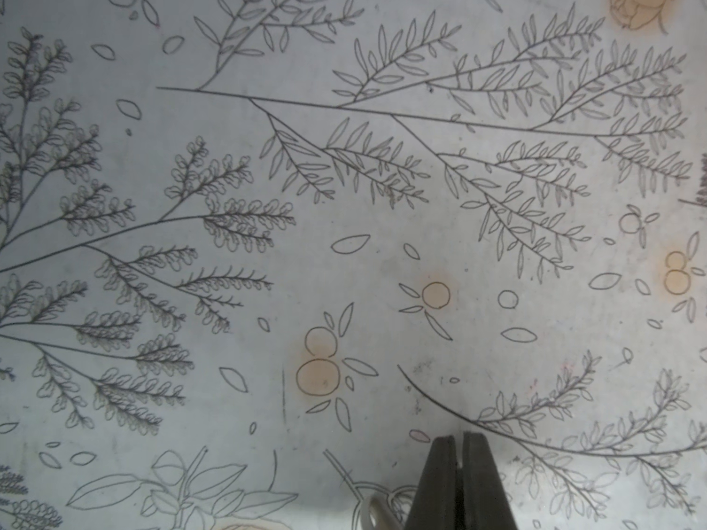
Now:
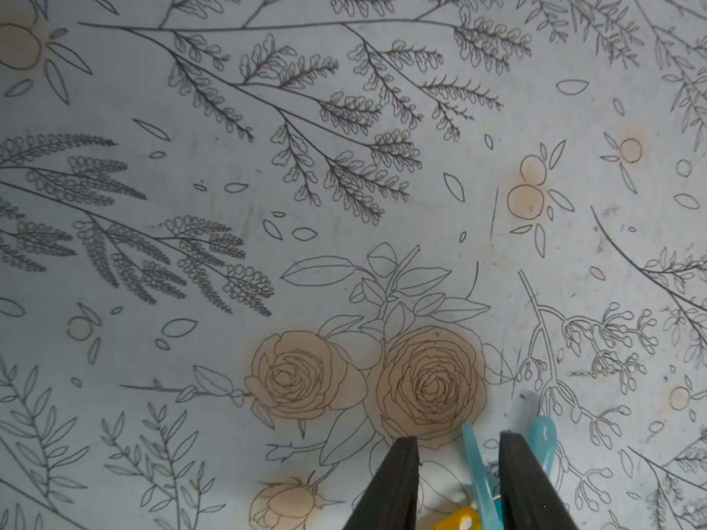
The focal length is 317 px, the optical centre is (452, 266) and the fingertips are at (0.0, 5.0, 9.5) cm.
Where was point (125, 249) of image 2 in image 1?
out of view
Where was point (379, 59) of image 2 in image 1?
[129, 270]
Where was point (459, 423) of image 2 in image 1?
out of view
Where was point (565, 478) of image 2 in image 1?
out of view
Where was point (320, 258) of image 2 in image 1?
[103, 479]
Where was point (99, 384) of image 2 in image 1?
out of view
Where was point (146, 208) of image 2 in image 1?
out of view
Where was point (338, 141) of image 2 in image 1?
[100, 361]
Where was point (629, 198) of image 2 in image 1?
[444, 347]
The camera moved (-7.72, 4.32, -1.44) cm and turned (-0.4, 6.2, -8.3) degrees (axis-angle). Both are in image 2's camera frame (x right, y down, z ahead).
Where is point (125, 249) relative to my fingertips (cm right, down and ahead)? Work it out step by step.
Same point in image 1: out of view, so can't triangulate
Estimated depth ≈ 8.5 cm
Right of the camera = (x − centre x) × depth / focal length = (125 − 452) × 8.5 / 317 = -8.8 cm
Down from the camera = (y − centre y) × depth / focal length = (249 − 266) × 8.5 / 317 = -0.5 cm
Offset = (right, down, depth) − fingertips = (-8.8, -0.5, 8.5) − (0.0, 5.0, 9.5) = (-8.8, -5.5, -1.0) cm
Would closing now pinch that exact spot? no
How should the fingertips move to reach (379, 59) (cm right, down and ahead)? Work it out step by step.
Same point in image 1: (129, 270)
Lens distortion: small
With the camera's turn undone = (129, 270) rotated by (0.4, -6.2, 8.3) degrees = (53, 213)
Disparity in x = 53 − 379 = -326 px
Pixels from centre = 53 − 452 = -399 px
Depth = (focal length × move right − pixels from centre × move ahead) / disparity = (317 × (-7.72) − (-399) × (-1.44)) / (-326) = (-2447.24 − 574.56) / (-326) = -3021.8 / (-326) = 9.3 cm
Right of the camera ≈ -2.1 cm
Down from the camera ≈ -5.7 cm
Offset = (right, down, depth) − fingertips = (-2.1, -5.7, 9.3) − (0.0, 5.0, 9.5) = (-2.1, -10.7, -0.2) cm
Would closing now pinch that exact spot? no
